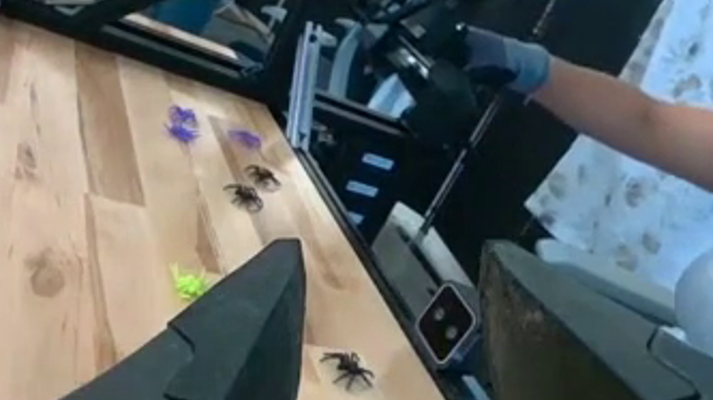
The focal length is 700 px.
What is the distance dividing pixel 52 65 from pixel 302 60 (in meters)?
0.28

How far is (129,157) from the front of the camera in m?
0.54

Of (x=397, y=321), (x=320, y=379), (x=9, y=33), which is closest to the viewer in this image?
(x=320, y=379)

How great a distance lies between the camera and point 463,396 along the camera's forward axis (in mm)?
471

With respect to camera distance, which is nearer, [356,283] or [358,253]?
[356,283]

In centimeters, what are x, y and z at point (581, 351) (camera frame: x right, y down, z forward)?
(2.3, 1.6, 7.3)

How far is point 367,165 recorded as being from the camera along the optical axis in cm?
93.4

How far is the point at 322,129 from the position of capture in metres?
0.90

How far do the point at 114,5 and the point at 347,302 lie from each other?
0.43m

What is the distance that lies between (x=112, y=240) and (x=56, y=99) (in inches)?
7.71

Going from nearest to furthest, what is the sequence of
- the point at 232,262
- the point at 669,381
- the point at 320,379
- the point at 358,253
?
the point at 669,381
the point at 320,379
the point at 232,262
the point at 358,253

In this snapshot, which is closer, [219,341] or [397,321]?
[219,341]

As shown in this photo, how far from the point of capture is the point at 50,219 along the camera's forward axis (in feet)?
1.38

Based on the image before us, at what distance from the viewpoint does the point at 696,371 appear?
0.07 meters

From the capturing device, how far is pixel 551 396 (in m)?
0.08

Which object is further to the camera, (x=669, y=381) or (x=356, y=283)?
(x=356, y=283)

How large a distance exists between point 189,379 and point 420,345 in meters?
0.45

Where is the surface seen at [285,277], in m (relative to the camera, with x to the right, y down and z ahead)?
(-0.009, 0.010, 0.089)

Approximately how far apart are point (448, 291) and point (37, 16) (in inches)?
19.61

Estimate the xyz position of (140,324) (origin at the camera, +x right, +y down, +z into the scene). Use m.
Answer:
(-0.119, 0.068, 0.381)

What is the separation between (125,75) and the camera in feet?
2.25

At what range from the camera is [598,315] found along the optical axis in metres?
0.08
